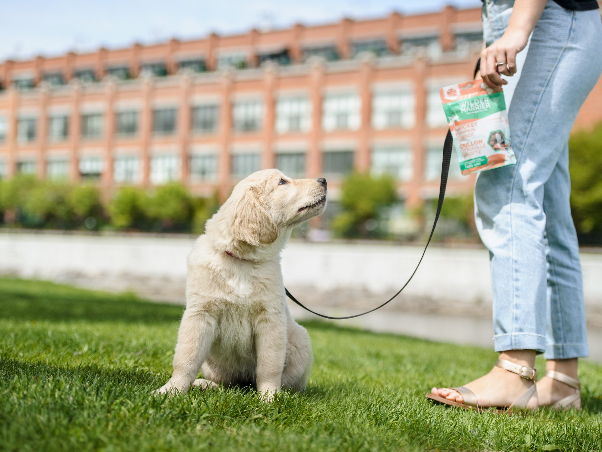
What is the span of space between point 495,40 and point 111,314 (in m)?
7.17

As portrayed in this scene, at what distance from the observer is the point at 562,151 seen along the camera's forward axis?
335cm

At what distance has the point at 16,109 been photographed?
5100 centimetres

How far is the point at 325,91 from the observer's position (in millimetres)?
40882

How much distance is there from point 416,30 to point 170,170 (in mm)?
23072

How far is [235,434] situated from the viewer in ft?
6.70

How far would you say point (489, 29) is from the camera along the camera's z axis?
11.0 feet

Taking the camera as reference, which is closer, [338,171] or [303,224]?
[303,224]

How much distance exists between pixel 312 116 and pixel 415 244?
1560 cm

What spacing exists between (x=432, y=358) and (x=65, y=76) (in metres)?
59.4

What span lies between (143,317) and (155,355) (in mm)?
4804

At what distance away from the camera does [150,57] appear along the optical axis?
2110 inches

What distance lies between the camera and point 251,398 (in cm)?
248

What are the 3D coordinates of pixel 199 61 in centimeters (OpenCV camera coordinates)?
(-951, -1543, 5165)

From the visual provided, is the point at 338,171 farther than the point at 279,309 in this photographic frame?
Yes

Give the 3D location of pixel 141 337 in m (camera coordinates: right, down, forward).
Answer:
(-1.46, 1.02, 5.03)

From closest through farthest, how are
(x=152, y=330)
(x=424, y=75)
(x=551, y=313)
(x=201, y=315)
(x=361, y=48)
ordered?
(x=201, y=315) → (x=551, y=313) → (x=152, y=330) → (x=424, y=75) → (x=361, y=48)

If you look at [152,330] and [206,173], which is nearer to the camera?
[152,330]

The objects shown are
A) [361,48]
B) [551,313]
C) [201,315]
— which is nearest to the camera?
[201,315]

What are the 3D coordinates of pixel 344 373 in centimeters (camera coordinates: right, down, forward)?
(32, 109, 407)

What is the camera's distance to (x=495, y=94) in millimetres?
3068

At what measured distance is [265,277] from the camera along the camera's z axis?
285cm

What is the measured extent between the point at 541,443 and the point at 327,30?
48.1 m
